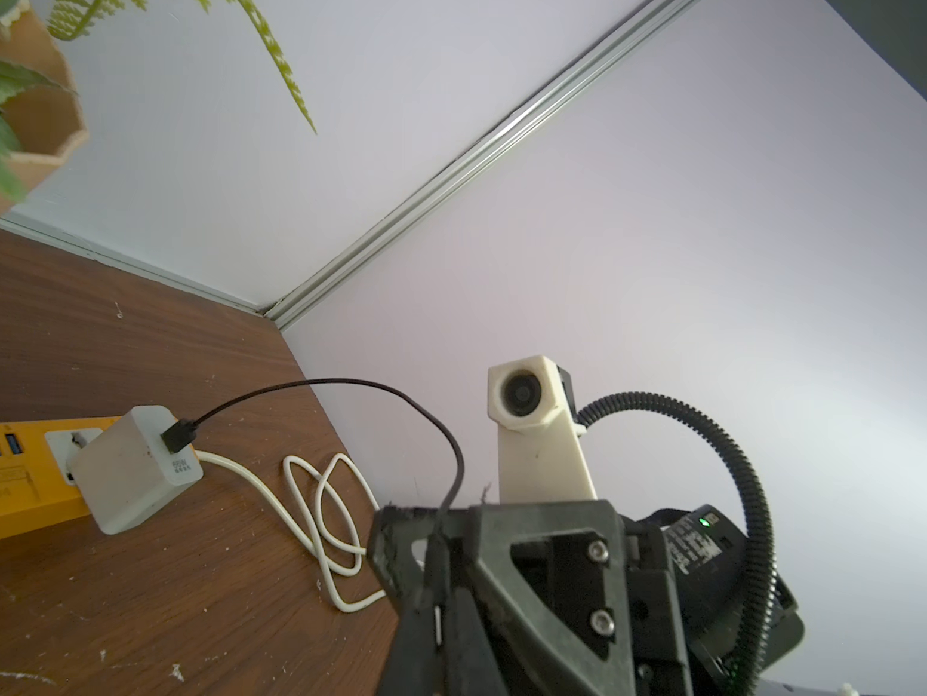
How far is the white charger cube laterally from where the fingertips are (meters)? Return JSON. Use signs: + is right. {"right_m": -0.170}
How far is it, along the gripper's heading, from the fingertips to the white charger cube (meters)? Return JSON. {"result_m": 0.113}
